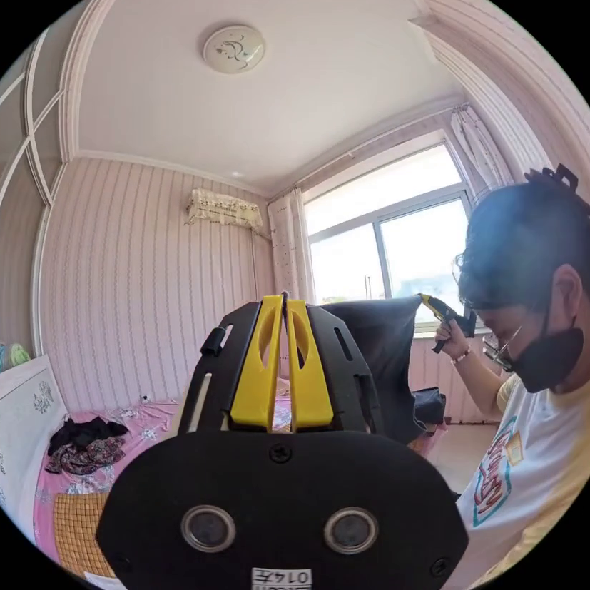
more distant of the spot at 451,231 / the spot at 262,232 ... The spot at 262,232
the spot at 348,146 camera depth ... 1.99 m
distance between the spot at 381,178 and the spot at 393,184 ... 0.18 m
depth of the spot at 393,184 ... 1.97 m
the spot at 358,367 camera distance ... 0.08 m
